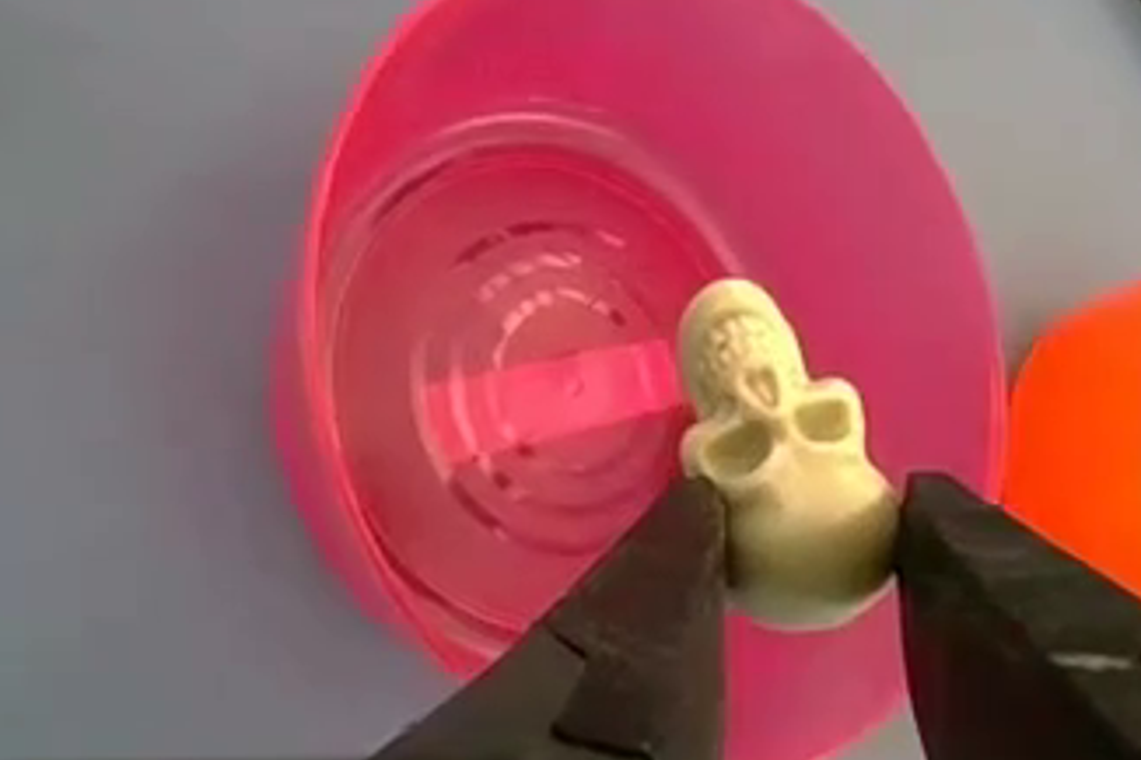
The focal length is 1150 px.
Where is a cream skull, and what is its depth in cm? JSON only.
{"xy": [778, 436], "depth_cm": 11.0}
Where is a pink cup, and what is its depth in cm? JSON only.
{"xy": [621, 138], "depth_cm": 20.4}
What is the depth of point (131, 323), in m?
0.154
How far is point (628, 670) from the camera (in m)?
0.068
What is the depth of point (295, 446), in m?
0.157
